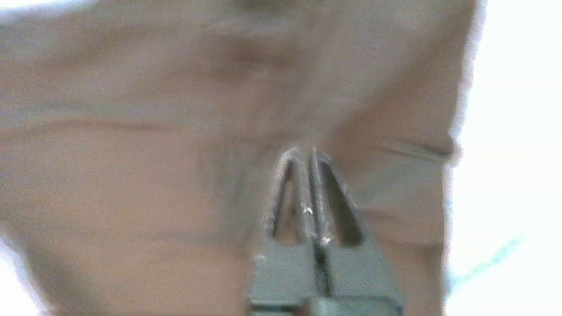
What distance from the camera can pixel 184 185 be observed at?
232 millimetres

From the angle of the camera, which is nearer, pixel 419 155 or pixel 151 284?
pixel 419 155

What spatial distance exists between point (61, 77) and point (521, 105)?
13.14 inches

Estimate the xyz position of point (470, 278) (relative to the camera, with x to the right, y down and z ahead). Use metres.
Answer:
(0.137, 0.086, 0.203)

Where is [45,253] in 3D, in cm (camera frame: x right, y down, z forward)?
(-26.2, 10.4, 31.0)

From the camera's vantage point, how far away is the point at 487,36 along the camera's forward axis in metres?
0.162

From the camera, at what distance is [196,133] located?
0.215 metres

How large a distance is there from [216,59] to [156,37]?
0.164ft

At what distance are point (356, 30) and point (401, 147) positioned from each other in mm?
74

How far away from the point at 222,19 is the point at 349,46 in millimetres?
85

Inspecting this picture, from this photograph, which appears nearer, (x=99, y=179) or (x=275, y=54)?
(x=275, y=54)

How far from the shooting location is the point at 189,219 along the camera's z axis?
0.789 ft

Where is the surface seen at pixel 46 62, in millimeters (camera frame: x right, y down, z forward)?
(-194, -80, 230)

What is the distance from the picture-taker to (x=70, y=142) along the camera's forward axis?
248 millimetres

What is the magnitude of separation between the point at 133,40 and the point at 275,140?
129 mm

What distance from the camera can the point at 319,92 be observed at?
17.6 centimetres

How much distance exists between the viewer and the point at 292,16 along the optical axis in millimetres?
173

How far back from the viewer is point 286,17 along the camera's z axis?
0.174m

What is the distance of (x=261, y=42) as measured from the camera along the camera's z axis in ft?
0.583

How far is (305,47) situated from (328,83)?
2.6 centimetres
